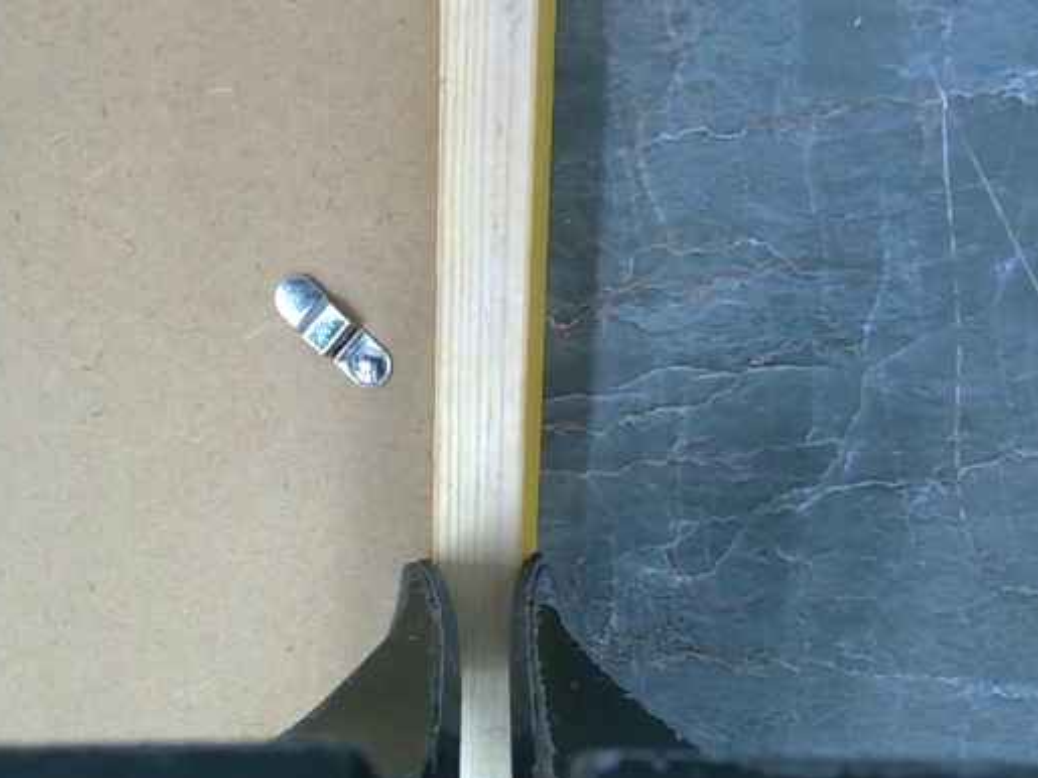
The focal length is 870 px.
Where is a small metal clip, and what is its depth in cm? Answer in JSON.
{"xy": [307, 307], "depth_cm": 15.7}
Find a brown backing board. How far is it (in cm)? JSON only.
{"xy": [39, 519], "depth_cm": 17.4}
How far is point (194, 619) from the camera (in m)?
0.173
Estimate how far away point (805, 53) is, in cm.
13.9
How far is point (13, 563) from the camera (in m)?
0.177
